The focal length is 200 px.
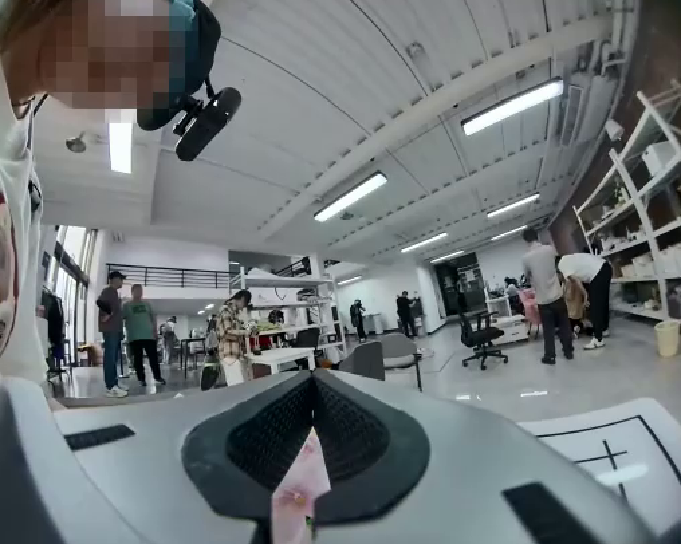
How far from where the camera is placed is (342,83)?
1.420 m

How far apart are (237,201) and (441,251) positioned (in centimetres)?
509.0

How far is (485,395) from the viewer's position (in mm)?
1689

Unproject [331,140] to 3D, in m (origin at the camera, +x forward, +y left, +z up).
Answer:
(2.057, 0.068, 1.496)

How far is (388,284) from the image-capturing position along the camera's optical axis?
16.967 ft

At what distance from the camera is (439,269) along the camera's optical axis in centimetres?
551.6

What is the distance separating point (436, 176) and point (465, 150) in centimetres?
65.1

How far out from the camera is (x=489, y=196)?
3.920 m

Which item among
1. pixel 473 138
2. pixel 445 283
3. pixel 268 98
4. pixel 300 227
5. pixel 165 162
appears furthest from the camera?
pixel 445 283

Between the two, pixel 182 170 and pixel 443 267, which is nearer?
pixel 182 170

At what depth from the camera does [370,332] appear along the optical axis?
5.016m

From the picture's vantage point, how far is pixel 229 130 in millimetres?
1593

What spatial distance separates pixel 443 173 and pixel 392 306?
325.9cm

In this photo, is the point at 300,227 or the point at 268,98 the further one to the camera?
the point at 300,227

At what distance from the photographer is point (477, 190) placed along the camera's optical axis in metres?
3.654

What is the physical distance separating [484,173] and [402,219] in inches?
70.00

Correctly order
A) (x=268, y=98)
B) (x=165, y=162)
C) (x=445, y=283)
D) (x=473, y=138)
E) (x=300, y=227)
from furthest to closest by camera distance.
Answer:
(x=445, y=283)
(x=300, y=227)
(x=473, y=138)
(x=165, y=162)
(x=268, y=98)

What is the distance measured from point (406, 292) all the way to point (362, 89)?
14.710ft

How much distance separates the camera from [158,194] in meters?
2.029

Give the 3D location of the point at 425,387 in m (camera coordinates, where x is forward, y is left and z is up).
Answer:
(2.313, -1.107, -1.458)

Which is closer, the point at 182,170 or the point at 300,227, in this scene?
the point at 182,170

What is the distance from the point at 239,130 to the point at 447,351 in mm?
4794

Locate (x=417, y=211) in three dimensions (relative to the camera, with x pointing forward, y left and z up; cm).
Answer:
(394.4, -157.3, 122.3)
